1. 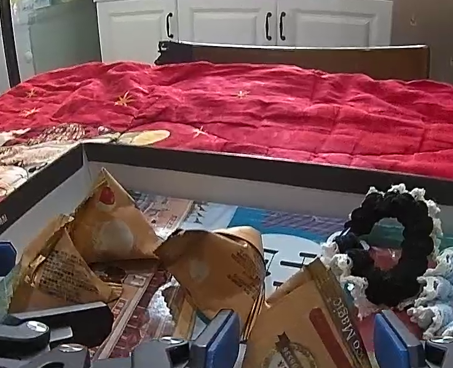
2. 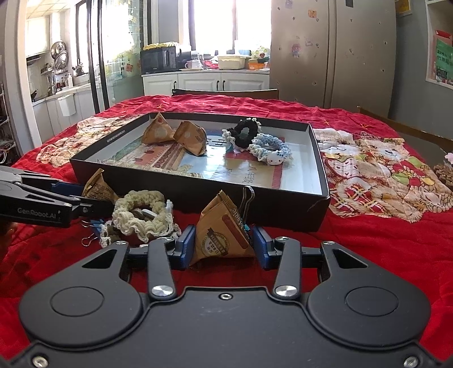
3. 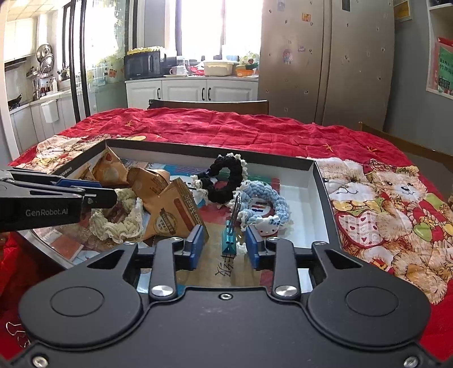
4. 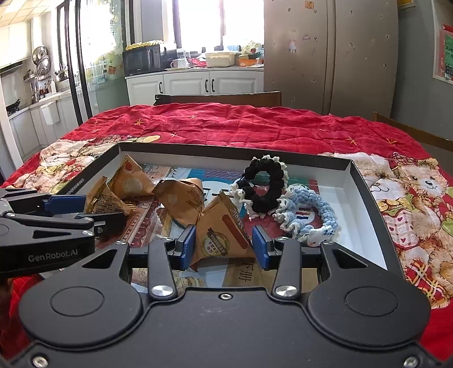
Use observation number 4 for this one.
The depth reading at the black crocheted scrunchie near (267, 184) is 22.6 cm.
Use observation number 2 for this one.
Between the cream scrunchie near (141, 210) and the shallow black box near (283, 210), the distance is 13.3 cm.
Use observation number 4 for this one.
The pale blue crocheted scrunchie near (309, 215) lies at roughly 19.4 cm from the camera.
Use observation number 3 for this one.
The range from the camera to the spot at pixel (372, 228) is 18.2 cm.
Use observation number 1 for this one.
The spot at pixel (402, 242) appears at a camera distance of 21.9 cm.
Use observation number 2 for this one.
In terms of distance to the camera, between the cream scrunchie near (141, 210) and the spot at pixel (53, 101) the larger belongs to the spot at pixel (53, 101).
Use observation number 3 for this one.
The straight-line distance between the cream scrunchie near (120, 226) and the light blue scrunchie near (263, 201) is 15.0 cm.
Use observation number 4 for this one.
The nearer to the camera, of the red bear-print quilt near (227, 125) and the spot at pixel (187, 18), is the red bear-print quilt near (227, 125).
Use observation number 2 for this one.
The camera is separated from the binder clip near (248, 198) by 17.9 cm.
